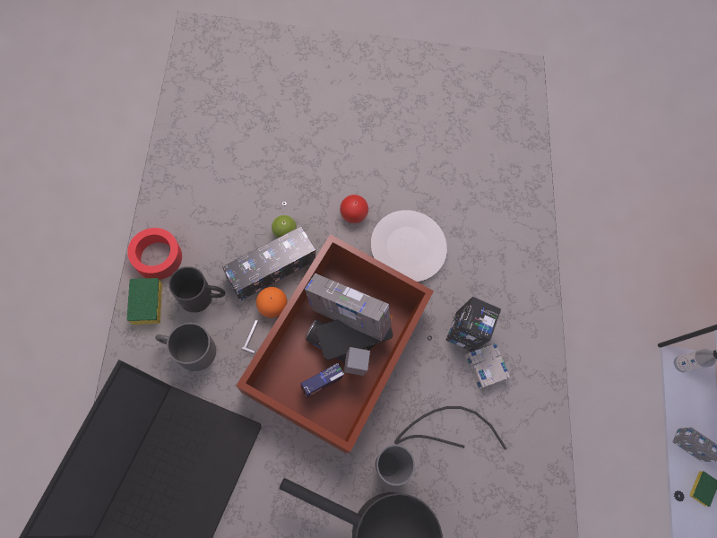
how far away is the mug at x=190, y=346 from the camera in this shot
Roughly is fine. The camera is 1.2m from the mug at x=190, y=346.
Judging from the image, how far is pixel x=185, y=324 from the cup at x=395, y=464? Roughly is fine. My estimate is 0.5m.
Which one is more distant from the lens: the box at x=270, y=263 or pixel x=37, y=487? Pixel x=37, y=487 is the farther one.
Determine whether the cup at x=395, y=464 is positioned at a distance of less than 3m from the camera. yes
